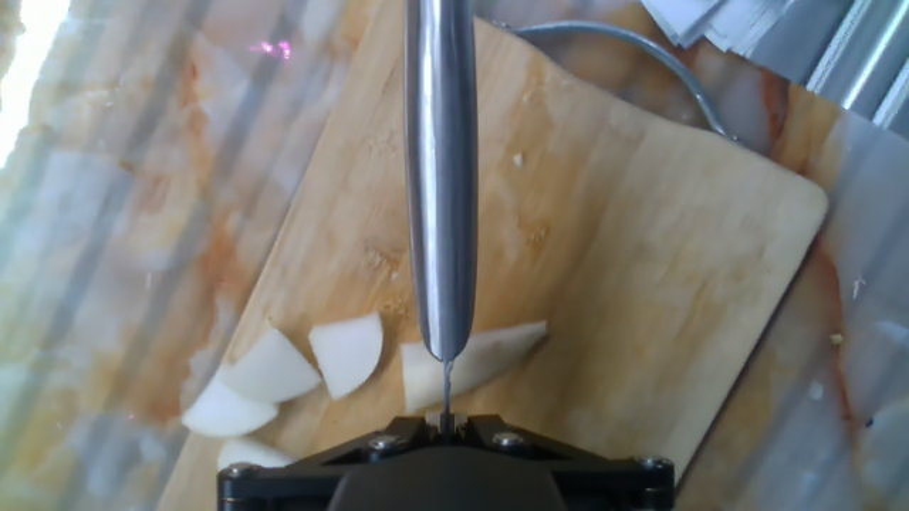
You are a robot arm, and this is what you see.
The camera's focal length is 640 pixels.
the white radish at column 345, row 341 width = 3.1 cm
